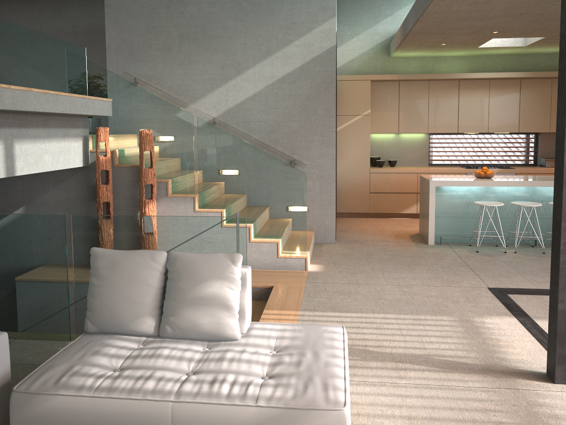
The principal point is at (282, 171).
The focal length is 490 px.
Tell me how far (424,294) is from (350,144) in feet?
14.4

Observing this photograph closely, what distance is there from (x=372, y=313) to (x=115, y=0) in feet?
18.3

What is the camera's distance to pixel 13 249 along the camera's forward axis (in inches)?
147

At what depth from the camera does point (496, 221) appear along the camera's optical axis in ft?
22.4

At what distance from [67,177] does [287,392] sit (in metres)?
4.50

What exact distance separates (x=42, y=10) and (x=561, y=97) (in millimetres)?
9947

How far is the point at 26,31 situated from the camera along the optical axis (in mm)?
4431

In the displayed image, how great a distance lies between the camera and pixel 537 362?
336 cm

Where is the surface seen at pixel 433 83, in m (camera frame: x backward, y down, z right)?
(-8.78, -1.58, 2.70)

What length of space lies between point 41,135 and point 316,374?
376 centimetres

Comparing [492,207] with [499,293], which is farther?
[492,207]

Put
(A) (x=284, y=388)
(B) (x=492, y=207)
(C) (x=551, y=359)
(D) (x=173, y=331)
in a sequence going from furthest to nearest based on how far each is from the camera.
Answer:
(B) (x=492, y=207), (C) (x=551, y=359), (D) (x=173, y=331), (A) (x=284, y=388)

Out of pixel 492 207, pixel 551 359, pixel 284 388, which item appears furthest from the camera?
pixel 492 207

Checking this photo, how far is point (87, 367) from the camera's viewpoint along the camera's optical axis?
2474 millimetres

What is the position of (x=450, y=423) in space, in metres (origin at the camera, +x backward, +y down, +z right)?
(-2.66, 1.37, 0.91)

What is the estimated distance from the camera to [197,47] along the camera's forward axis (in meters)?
6.92

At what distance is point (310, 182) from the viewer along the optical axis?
6897 millimetres

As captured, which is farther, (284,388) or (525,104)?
(525,104)

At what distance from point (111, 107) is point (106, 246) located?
2.58 m

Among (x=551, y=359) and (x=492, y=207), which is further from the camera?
(x=492, y=207)

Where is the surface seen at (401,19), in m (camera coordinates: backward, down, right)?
(-9.12, -2.83, 2.20)

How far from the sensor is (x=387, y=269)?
5617 millimetres

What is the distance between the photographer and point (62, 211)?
584cm
